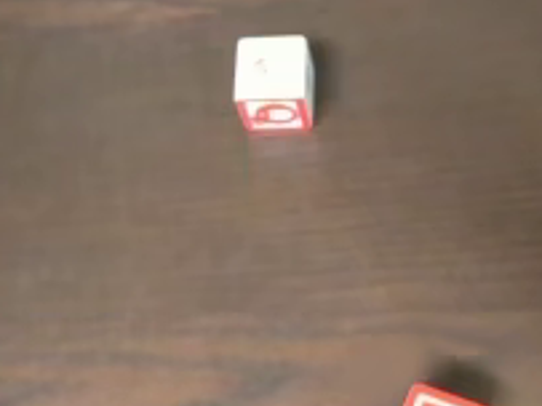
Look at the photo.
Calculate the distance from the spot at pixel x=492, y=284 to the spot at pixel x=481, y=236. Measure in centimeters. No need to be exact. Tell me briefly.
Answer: That's roughly 2 centimeters.
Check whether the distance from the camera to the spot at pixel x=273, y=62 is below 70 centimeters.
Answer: Yes.
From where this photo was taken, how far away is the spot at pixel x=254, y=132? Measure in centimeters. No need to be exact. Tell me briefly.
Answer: 40 centimeters.
